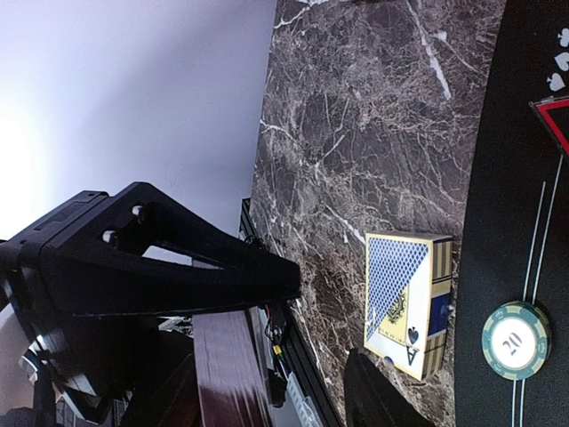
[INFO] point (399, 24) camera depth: 17.9cm
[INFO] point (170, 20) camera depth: 40.6cm
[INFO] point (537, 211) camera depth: 10.4cm
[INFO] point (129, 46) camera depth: 40.9cm
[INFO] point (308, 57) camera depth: 32.0cm
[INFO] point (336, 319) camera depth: 29.4cm
